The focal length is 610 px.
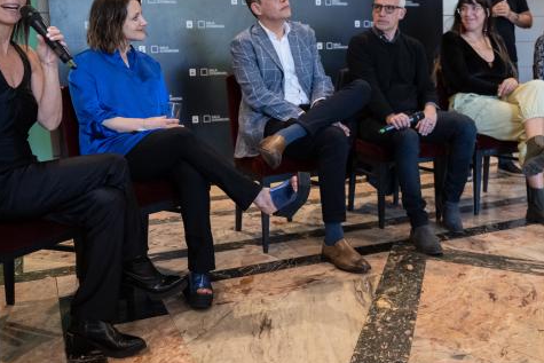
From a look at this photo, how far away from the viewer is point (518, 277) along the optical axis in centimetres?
239

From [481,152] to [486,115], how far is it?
21cm

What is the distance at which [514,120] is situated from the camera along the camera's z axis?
10.2 feet

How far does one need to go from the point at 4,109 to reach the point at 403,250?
68.1 inches

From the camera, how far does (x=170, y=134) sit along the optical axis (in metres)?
2.26

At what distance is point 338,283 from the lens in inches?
96.5

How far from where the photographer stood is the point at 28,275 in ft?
9.03

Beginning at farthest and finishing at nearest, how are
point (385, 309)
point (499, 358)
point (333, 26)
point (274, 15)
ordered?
point (333, 26) > point (274, 15) > point (385, 309) > point (499, 358)

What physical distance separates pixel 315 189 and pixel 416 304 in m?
1.95

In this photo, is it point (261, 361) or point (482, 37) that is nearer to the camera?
point (261, 361)

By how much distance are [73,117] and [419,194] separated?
1536 millimetres

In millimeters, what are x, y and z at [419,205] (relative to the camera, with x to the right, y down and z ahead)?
(684, 112, 2771)

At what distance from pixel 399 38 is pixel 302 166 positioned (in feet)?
3.05

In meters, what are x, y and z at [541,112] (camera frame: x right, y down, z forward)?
(1.39, -0.35, 2.99)

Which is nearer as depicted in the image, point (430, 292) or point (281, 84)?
point (430, 292)

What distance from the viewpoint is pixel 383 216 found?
307 cm

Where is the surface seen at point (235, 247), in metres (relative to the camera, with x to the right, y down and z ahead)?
(-0.17, 0.31, 2.96)

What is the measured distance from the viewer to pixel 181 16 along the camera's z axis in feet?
14.3

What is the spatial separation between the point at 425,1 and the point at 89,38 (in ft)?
11.3

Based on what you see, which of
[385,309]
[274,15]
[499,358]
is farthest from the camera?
[274,15]

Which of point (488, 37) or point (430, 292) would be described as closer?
point (430, 292)

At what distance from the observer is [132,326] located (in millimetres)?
2205

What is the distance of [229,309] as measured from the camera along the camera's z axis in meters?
2.28
